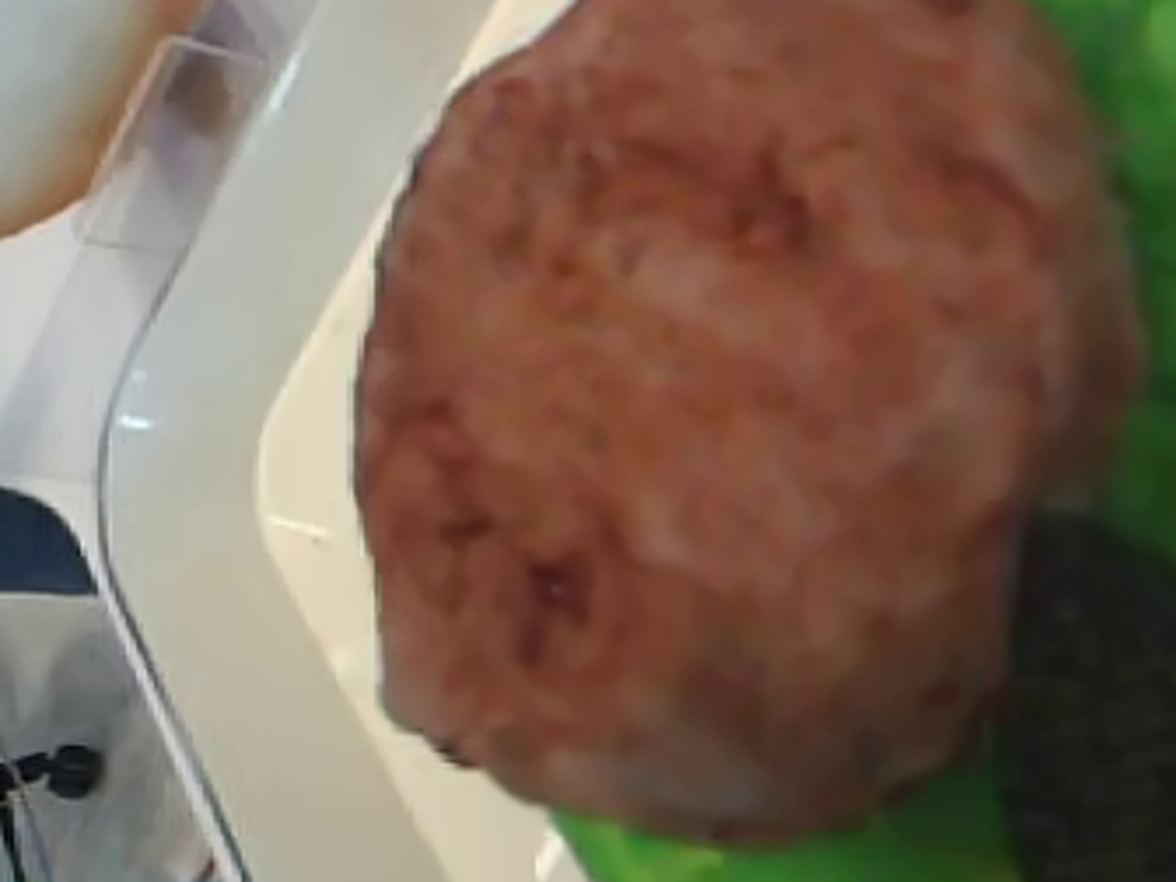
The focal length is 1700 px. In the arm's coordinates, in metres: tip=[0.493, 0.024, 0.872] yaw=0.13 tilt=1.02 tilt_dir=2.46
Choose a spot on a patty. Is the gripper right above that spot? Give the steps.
Patty: at (743, 372)
Spot straight below the gripper: (673, 643)
Gap right in the picture ≈ 0.008 m
Gap up in the picture ≈ 0.020 m
Picture right, in the arm's axes = (cos(yaw), sin(yaw)) = (cos(0.13), sin(0.13)) = (0.992, 0.130)
Picture up, in the arm's axes = (-sin(yaw), cos(yaw)) = (-0.130, 0.992)
Move = gap right × picture right + gap up × picture up = 0.008 × (0.992, 0.130) + 0.020 × (-0.130, 0.992) = (0.005, 0.021) m
Target = tip + move = (0.493, 0.024) + (0.005, 0.021) = (0.498, 0.045) m
Length of the move = √(0.005² + 0.021²) = 0.022 m
Lined up (within 0.02 m)? 0.022 ≥ 0.02, so no
